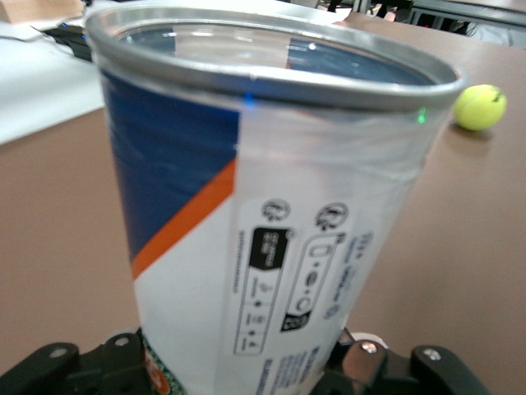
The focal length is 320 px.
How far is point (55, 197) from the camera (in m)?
0.326
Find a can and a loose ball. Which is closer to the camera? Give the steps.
Can: pixel (263, 223), depth ≈ 7.2 cm
Loose ball: pixel (479, 106), depth ≈ 46.1 cm
Compare the depths: 7.2 < 46.1
Closer: can
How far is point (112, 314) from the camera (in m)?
0.237
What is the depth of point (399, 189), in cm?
8.0
